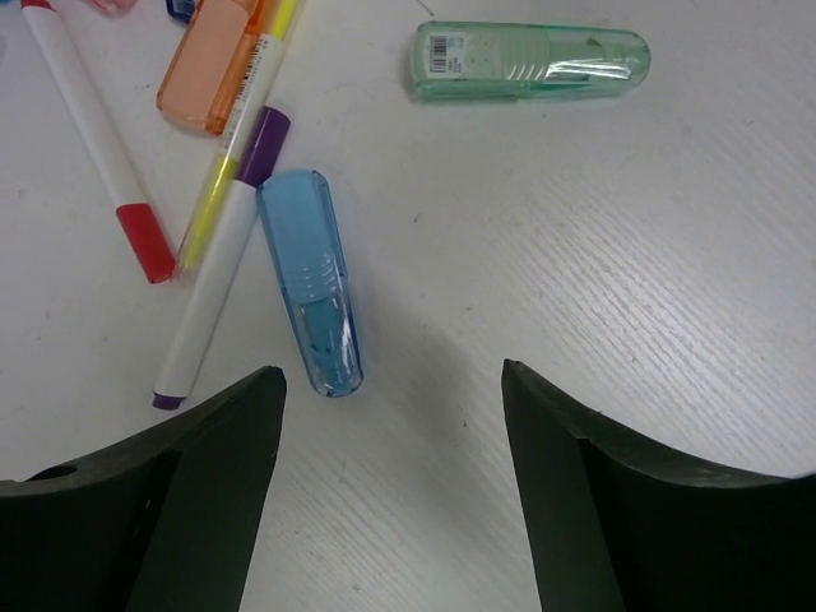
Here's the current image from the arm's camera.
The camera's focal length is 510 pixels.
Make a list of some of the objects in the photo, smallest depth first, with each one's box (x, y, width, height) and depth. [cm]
green translucent highlighter: [411, 22, 241, 79], 17.7 cm
blue translucent highlighter: [258, 170, 105, 228], 18.1 cm
orange translucent highlighter: [157, 0, 120, 135], 18.5 cm
yellow marker: [178, 0, 122, 273], 19.0 cm
red marker: [20, 0, 155, 283], 19.2 cm
purple marker: [153, 107, 138, 302], 19.4 cm

